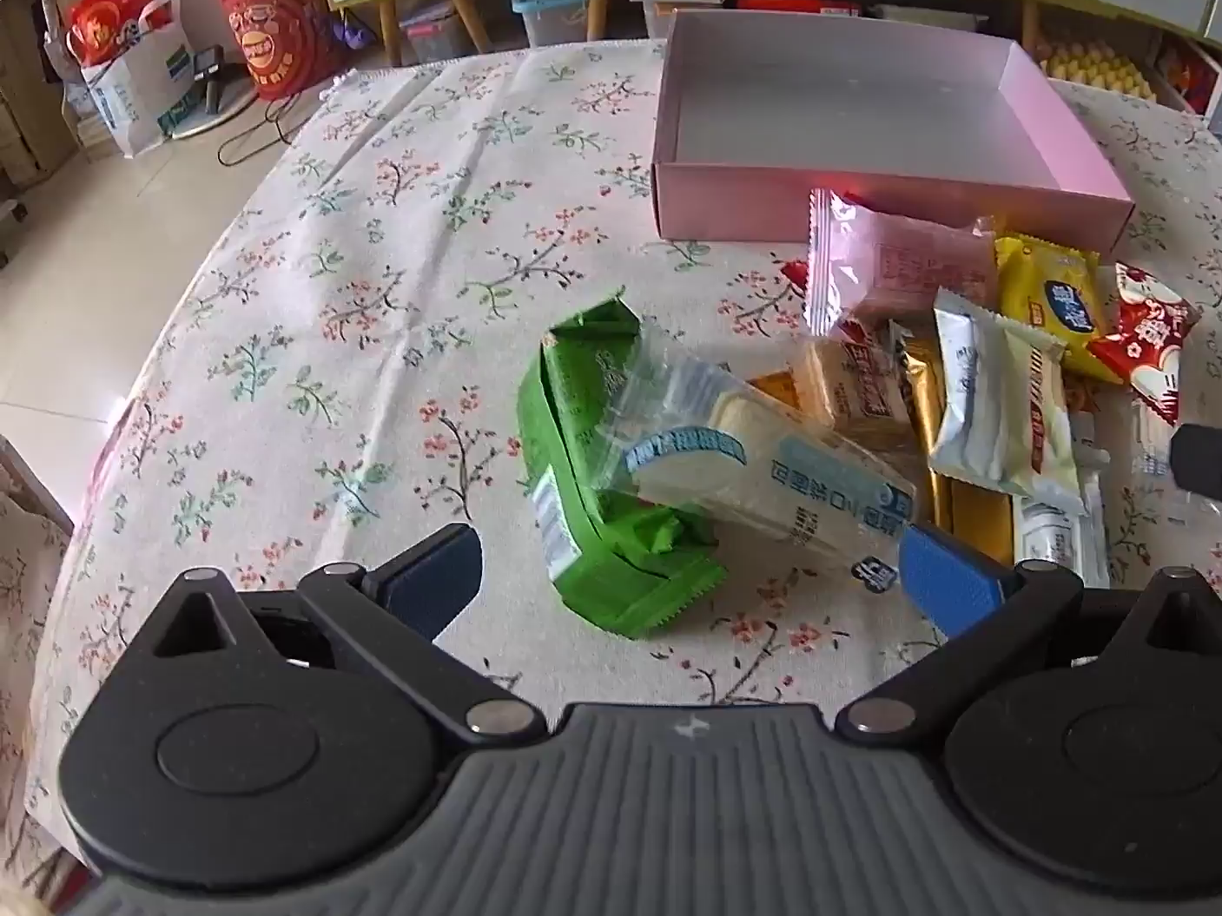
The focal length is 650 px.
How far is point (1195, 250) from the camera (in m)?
0.310
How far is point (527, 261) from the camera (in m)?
0.308
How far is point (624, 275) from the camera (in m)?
0.298
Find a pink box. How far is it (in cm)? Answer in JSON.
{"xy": [923, 121], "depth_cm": 38.1}
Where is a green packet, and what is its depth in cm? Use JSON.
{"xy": [624, 561], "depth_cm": 17.2}
